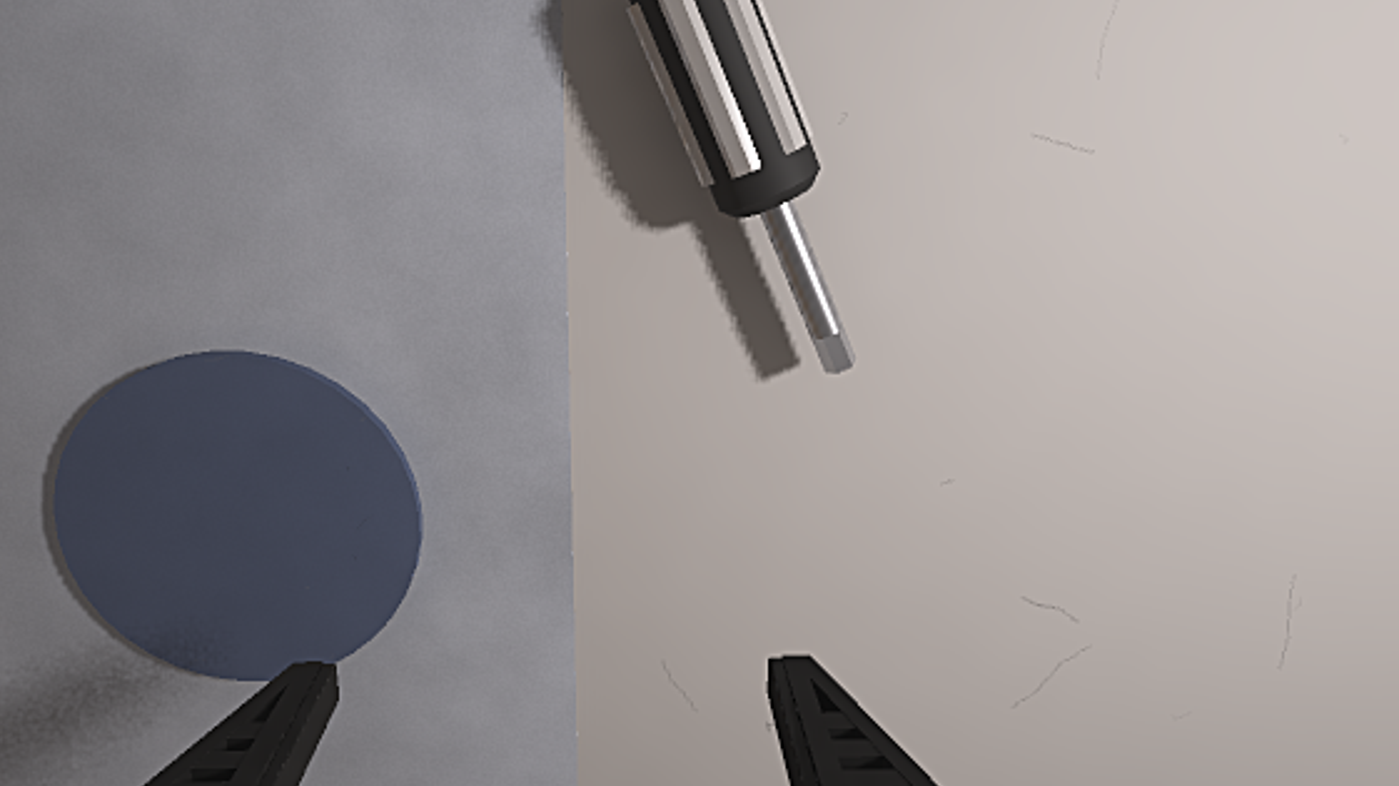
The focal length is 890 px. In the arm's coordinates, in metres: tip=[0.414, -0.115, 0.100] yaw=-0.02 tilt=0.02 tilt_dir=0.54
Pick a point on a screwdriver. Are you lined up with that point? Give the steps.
Screwdriver: pixel (739, 111)
Where the gripper would land: (576, 428)
Error right in the image: about 0.036 m
Error up in the image: about 0.081 m
Image right, in the arm's axes = (cos(yaw), sin(yaw)) = (cos(-0.02), sin(-0.02)) = (1.000, -0.020)
Image up, in the arm's axes = (-sin(yaw), cos(yaw)) = (0.020, 1.000)
Move = error right * image right + error up * image up = 0.036 * (1.000, -0.020) + 0.081 * (0.020, 1.000) = (0.038, 0.080) m
New position = tip + move = (0.414, -0.115) + (0.038, 0.080) = (0.452, -0.035) m
Length of the move = sqrt(0.038^2 + 0.080^2) = 0.089 m
Lined up (within 0.02 m)? 0.089 >= 0.02, so no
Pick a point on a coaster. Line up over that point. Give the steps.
Coaster: pixel (238, 515)
Where the gripper would land: (576, 428)
Error right in the image: about -0.089 m
Error up in the image: about -0.021 m
Image right, in the arm's axes = (cos(yaw), sin(yaw)) = (cos(-0.02), sin(-0.02)) = (1.000, -0.020)
Image up, in the arm's axes = (-sin(yaw), cos(yaw)) = (0.020, 1.000)
Move = error right * image right + error up * image up = -0.089 * (1.000, -0.020) + (-0.021) * (0.020, 1.000) = (-0.089, -0.019) m
New position = tip + move = (0.414, -0.115) + (-0.089, -0.019) = (0.325, -0.134) m
Length of the move = sqrt((-0.089)^2 + (-0.019)^2) = 0.091 m
Lined up to begin with (within 0.02 m)? 0.091 >= 0.02, so no
